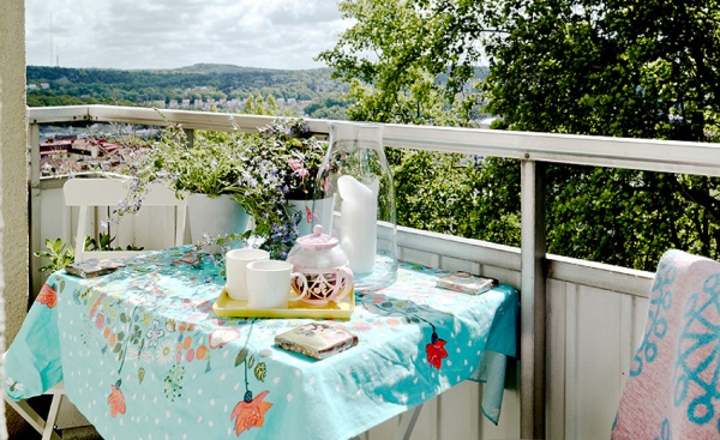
(1) camera to the flower pot at <215, 216> longer than camera to the pink teapot?
1: No
2: Yes
Solution: 2
(2) From this vantage point, how far off is the white ceramic cup at <273, 284>?
1: 16.43 metres
2: 2.16 metres
3: 4.24 metres
4: 8.35 metres
Solution: 2
(3) what depth is the surface at <83, 371> at
1: 2.32 metres
2: 3.50 metres
3: 5.28 metres
4: 1.54 metres
Solution: 1
